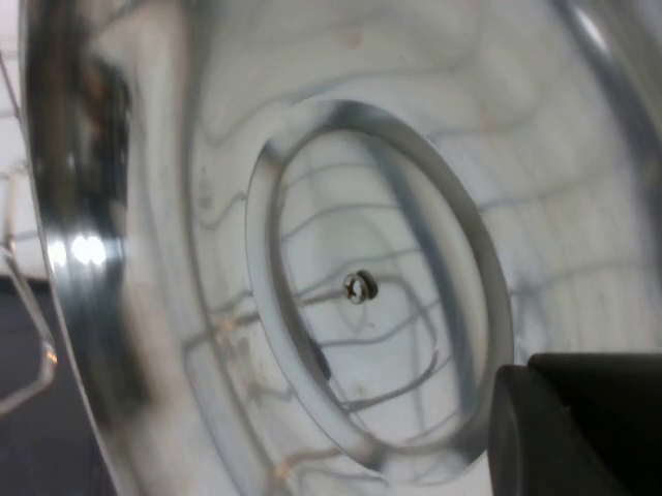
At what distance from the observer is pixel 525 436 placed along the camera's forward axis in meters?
0.085

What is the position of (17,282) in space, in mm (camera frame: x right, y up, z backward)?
(-190, -17, -386)

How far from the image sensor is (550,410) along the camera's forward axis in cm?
9.2

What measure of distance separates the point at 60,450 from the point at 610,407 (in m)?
0.341

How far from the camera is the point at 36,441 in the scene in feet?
1.181

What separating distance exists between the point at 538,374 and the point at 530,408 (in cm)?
1.4

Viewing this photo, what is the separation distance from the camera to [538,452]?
0.265ft

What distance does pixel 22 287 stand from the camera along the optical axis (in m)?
0.386

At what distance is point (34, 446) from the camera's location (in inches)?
14.13

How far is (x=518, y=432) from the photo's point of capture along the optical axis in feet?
0.288

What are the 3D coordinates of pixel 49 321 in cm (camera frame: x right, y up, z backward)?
(-17.1, -4.1, -38.8)

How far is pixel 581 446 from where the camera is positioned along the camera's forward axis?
0.271 feet

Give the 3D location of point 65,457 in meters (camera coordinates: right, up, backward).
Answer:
(-0.151, -0.117, -0.364)

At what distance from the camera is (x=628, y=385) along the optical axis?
10.2cm
